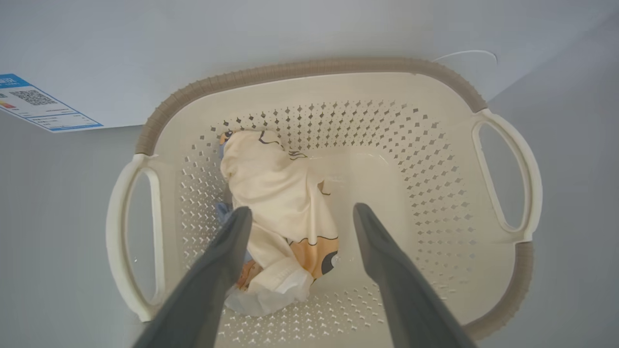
(1) I'm wondering how far point (563, 134) is from point (174, 176).
1. 11.7 inches
2. 6.3 inches
3. 21.8 inches
Solution: 3
(2) For this image, determine the depth of point (65, 42).
1. 13.2 inches
2. 27.4 inches
3. 6.3 inches
Solution: 3
(3) So how much further back is point (563, 134) than point (173, 56), then?
1. 13.3 inches
2. 6.7 inches
Solution: 2
(4) Point (438, 123) vs point (134, 62): is the first one farther from the camera?
1. Yes
2. No
Solution: 1
(5) Identify whichever of point (310, 264) and point (174, 176) lies farther from the camera.
1. point (310, 264)
2. point (174, 176)
Solution: 1
(6) Report the point-to-point distance between point (65, 42) and point (134, 62).
1. 2.5 inches
2. 3.6 inches
3. 1.8 inches
4. 1.2 inches
Solution: 3
